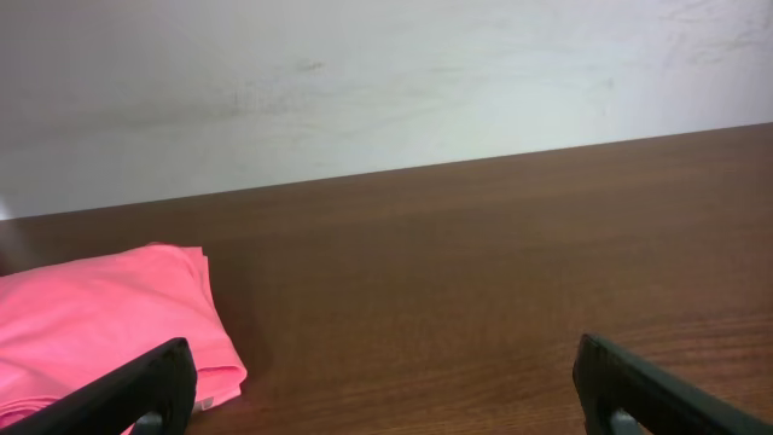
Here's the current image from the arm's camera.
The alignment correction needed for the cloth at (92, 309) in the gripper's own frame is 208 mm left and 106 mm down.
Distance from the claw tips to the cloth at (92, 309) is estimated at 275 mm.
